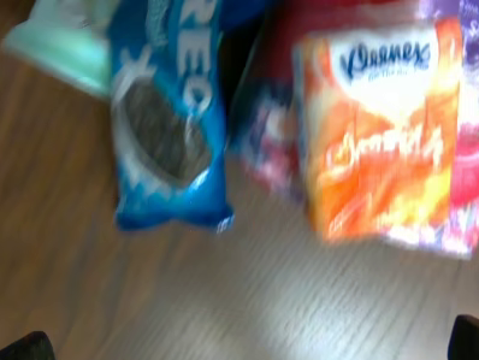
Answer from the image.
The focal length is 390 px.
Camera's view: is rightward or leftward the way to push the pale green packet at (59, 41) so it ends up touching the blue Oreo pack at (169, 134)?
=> rightward
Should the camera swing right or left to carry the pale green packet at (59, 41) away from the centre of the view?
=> right
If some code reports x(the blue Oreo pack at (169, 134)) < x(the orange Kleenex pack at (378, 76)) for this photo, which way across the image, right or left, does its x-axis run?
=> right
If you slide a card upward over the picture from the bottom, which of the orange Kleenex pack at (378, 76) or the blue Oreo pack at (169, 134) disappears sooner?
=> the blue Oreo pack
